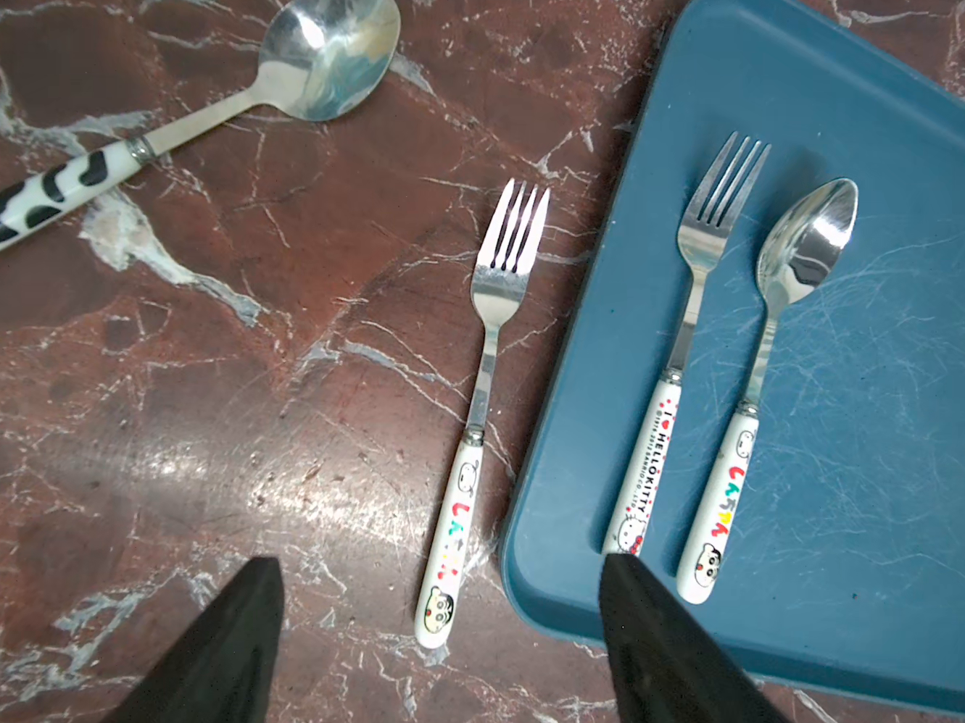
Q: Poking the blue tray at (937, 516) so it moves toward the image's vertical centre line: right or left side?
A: right
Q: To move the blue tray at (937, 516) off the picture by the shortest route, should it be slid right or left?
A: right
